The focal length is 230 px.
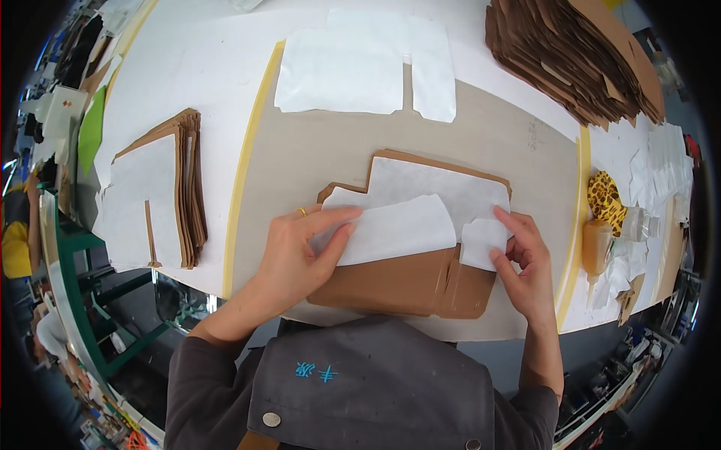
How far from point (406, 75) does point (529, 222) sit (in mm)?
241

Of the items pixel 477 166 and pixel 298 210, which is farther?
pixel 477 166

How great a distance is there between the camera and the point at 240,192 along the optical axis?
0.872ft

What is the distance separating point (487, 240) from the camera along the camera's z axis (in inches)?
9.80

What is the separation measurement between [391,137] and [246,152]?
0.598 ft

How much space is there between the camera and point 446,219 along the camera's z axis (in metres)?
0.23

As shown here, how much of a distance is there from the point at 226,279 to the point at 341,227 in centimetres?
18.4

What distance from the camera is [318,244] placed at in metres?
0.23

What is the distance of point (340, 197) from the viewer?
240 millimetres

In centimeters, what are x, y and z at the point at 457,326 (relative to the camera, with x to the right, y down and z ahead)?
(14.2, 14.8, 27.8)

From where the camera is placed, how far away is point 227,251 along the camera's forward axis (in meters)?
0.27

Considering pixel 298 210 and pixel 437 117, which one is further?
pixel 437 117

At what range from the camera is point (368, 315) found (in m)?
0.27

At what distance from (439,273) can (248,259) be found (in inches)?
9.53

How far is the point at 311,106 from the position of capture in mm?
256

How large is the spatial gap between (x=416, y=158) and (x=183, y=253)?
32.3 centimetres

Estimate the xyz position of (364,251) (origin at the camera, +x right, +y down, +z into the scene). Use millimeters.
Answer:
(9, 32, 235)

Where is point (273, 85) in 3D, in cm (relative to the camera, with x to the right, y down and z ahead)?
(-10.9, -17.9, 25.3)

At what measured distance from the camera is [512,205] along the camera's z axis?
0.852ft

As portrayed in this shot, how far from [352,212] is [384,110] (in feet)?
0.44
